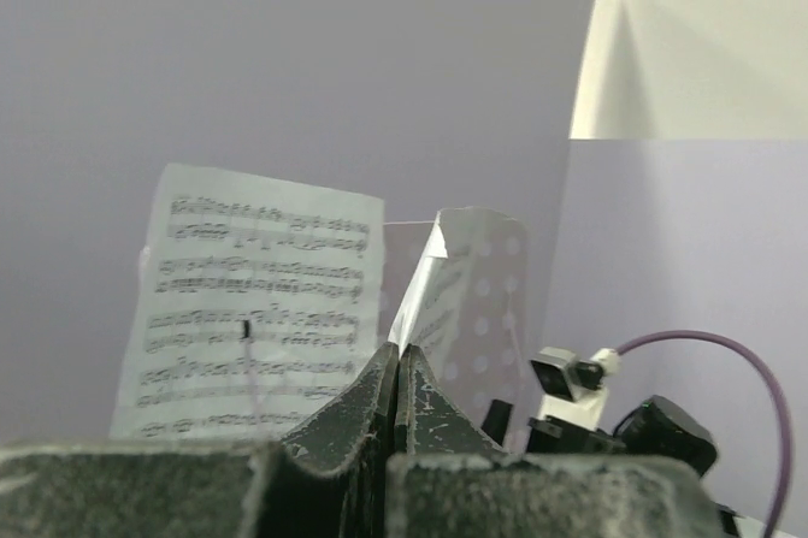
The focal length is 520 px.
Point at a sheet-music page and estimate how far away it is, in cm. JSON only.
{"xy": [264, 243], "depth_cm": 41.2}
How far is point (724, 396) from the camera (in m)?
0.84
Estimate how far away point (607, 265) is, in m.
1.02
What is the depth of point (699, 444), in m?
0.43
